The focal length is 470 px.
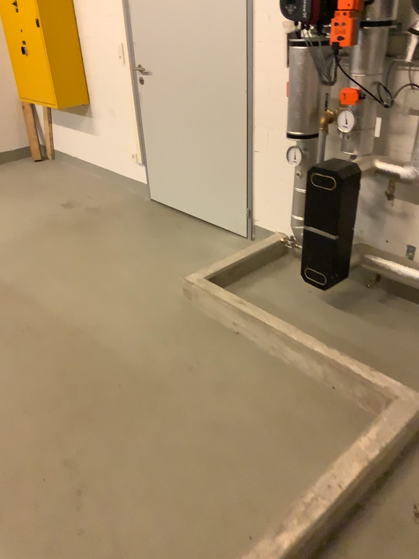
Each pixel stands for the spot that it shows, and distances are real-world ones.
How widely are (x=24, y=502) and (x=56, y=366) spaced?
68 centimetres

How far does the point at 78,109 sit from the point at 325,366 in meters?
3.37

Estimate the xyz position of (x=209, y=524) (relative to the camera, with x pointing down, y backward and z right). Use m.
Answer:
(0.79, -1.46, 0.00)

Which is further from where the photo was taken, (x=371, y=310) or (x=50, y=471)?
(x=371, y=310)

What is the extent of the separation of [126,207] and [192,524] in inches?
109

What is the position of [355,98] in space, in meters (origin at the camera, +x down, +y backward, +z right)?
(-0.76, -2.03, 0.64)

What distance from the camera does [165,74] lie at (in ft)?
10.6

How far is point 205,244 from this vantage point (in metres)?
3.15

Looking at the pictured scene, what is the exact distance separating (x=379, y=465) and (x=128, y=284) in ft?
5.55

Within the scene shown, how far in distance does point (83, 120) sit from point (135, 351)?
9.83 ft

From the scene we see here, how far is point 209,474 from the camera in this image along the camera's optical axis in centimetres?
161

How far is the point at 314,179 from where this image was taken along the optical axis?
2.05 meters

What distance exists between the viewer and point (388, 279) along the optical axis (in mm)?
2455

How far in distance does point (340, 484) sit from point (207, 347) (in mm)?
949

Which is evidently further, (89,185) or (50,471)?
(89,185)

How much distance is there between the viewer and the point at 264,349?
2162mm

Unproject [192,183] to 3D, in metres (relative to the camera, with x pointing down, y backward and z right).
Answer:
(-0.67, -3.45, -0.12)

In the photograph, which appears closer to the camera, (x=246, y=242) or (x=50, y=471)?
(x=50, y=471)

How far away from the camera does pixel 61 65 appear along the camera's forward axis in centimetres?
394

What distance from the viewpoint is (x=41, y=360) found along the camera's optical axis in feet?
7.17

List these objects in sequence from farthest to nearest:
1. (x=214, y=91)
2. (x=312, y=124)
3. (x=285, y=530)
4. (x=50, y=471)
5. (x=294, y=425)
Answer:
(x=214, y=91) > (x=312, y=124) > (x=294, y=425) > (x=50, y=471) > (x=285, y=530)

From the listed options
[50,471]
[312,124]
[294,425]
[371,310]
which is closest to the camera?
[50,471]

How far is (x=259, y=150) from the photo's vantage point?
281 cm
